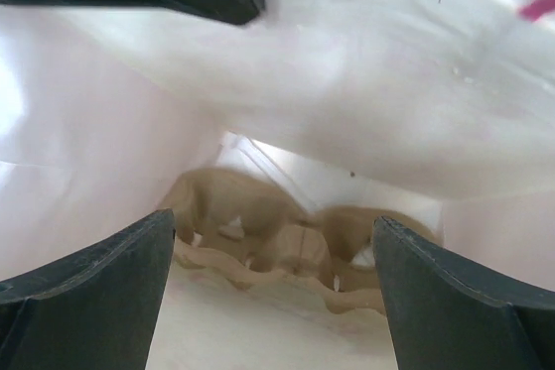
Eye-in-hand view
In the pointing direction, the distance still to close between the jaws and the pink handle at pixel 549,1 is 1.8 cm.
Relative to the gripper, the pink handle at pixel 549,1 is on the right.
